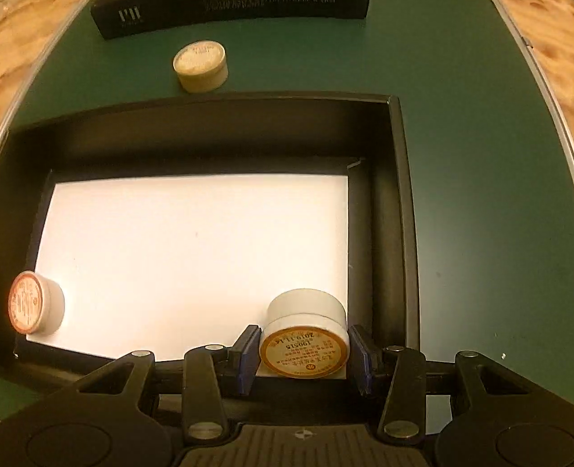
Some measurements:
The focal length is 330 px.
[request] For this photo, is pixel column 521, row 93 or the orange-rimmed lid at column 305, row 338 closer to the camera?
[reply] the orange-rimmed lid at column 305, row 338
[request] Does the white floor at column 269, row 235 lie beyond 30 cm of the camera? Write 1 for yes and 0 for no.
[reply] 0
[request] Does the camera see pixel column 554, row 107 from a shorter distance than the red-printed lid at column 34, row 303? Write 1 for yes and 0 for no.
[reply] 0
